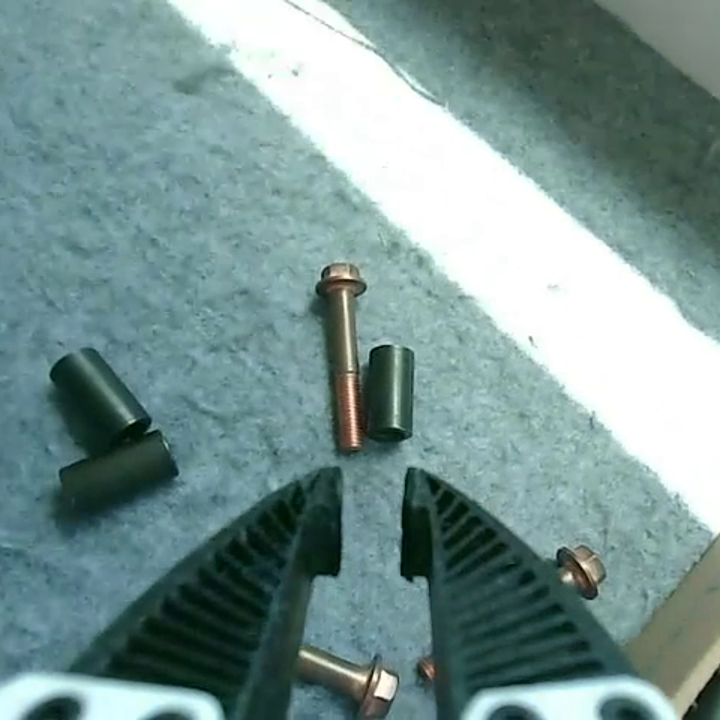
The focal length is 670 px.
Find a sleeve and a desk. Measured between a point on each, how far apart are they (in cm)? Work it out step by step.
Sleeve: at (389, 395), depth ≈ 25.3 cm
Desk: at (78, 179), depth ≈ 27.6 cm
Gap in the image plane ≈ 15.3 cm
Depth gap = 27.6 − 25.3 = 2.3 cm
Distance = √(gap in the image plane² + depth gap²) = √(15.3² + 2.3²) = 15.5 cm
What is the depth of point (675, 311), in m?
0.318
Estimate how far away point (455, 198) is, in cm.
31.5
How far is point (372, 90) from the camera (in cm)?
33.0
